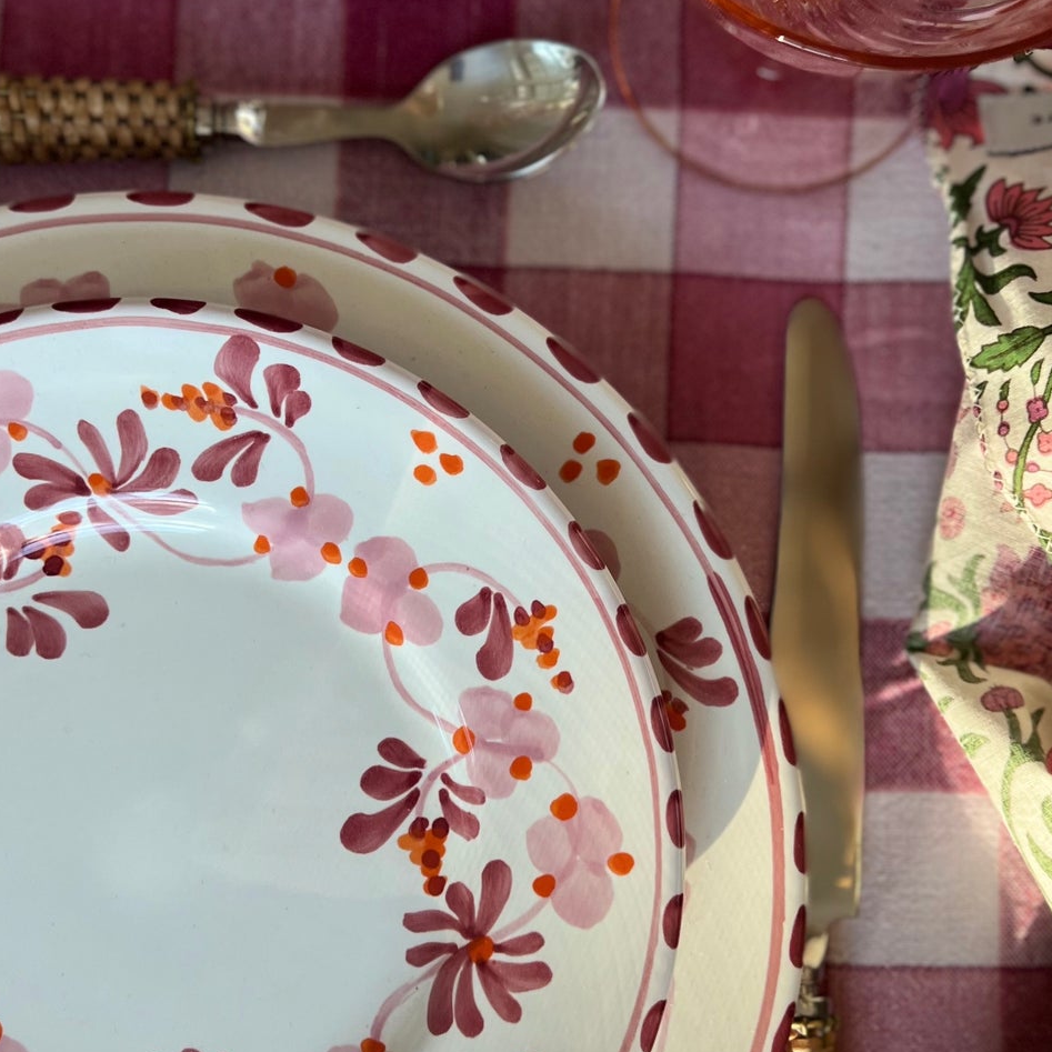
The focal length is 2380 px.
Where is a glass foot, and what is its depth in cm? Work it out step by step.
Position in the image: (745, 92)
Endpoints: (608, 28), (884, 159)
Size in the image = sqrt((884 - 608)**2 + (159 - 28)**2) = 306 px
Actual size ~ 6.0 cm
Depth = focal length * actual size / size in the image = 2380 * 6.0 / 306 = 46.7 cm
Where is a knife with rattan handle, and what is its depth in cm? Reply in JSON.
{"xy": [811, 1047], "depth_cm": 42.3}
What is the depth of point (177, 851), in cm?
41.4
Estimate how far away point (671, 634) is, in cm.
40.6
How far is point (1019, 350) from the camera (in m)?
0.416
